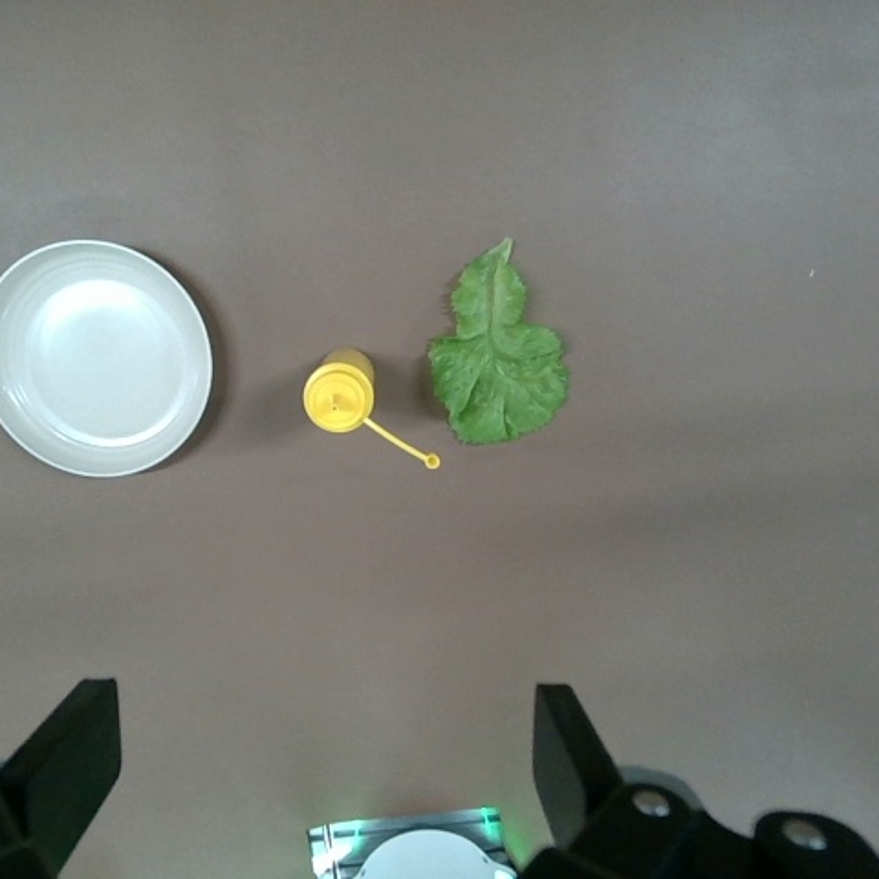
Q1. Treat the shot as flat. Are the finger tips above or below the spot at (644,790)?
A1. above

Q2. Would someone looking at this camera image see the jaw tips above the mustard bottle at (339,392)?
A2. no

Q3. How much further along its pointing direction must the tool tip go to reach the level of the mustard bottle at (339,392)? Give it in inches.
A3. 12.3 in

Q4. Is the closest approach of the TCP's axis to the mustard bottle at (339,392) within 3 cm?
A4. no

